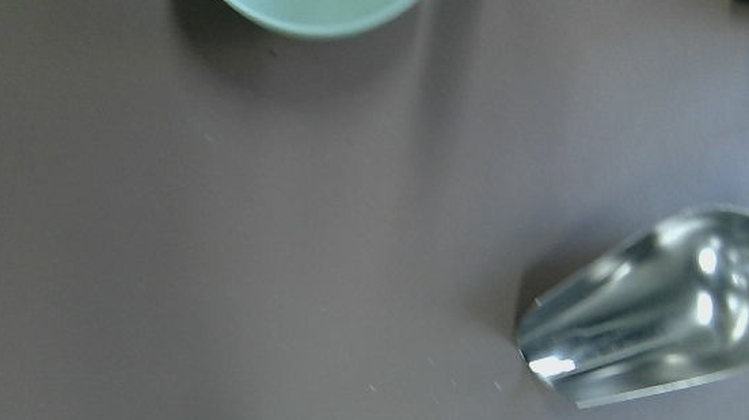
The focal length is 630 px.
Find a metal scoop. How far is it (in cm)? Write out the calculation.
Position in the image: (679, 308)
Edges: (625, 243), (700, 382)
Size in the image = sqrt((700 - 625)^2 + (382 - 243)^2) = 158 px
Physical size: about 9.3 cm
Distance from the camera = focal length * physical size / size in the image = 630 * 9.3 / 158 = 37.1 cm
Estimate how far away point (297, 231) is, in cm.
35.3
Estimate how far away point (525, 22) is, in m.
0.357
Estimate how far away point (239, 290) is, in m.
0.352
